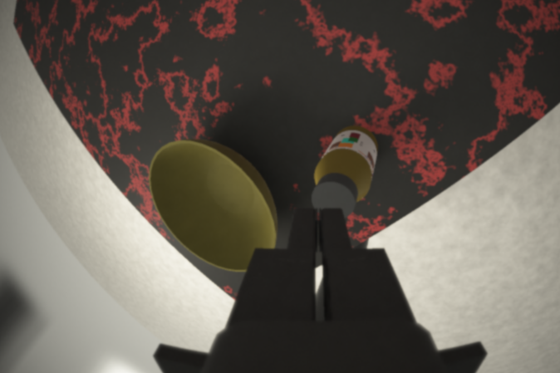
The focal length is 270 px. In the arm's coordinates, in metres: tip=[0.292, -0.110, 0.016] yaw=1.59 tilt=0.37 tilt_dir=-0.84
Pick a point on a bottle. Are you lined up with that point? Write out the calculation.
Bottle: at (346, 170)
Going straight down, the gripper lands at: (330, 196)
Offset right in the picture ≈ 0.006 m
Offset up in the picture ≈ 0.012 m
Picture right, in the arm's axes = (cos(yaw), sin(yaw)) = (cos(1.59), sin(1.59)) = (-0.019, 1.000)
Picture up, in the arm's axes = (-sin(yaw), cos(yaw)) = (-1.000, -0.019)
Move = offset right × picture right + offset up × picture up = 0.006 × (-0.019, 1.000) + 0.012 × (-1.000, -0.019) = (-0.012, 0.006) m
Target = tip + move = (0.292, -0.110) + (-0.012, 0.006) = (0.280, -0.104) m
Length of the move = √((-0.012)² + 0.006²) = 0.013 m
Lined up (within 0.02 m)? 0.013 < 0.02, so yes
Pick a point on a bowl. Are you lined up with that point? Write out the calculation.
Bowl: at (213, 202)
Going straight down, the gripper lands at: (330, 196)
Offset right in the picture ≈ -0.184 m
Offset up in the picture ≈ -0.103 m
Picture right, in the arm's axes = (cos(yaw), sin(yaw)) = (cos(1.59), sin(1.59)) = (-0.019, 1.000)
Picture up, in the arm's axes = (-sin(yaw), cos(yaw)) = (-1.000, -0.019)
Move = offset right × picture right + offset up × picture up = -0.184 × (-0.019, 1.000) + (-0.103) × (-1.000, -0.019) = (0.106, -0.182) m
Target = tip + move = (0.292, -0.110) + (0.106, -0.182) = (0.398, -0.292) m
Length of the move = √(0.106² + (-0.182)²) = 0.211 m
Lined up (within 0.02 m)? 0.211 ≥ 0.02, so no
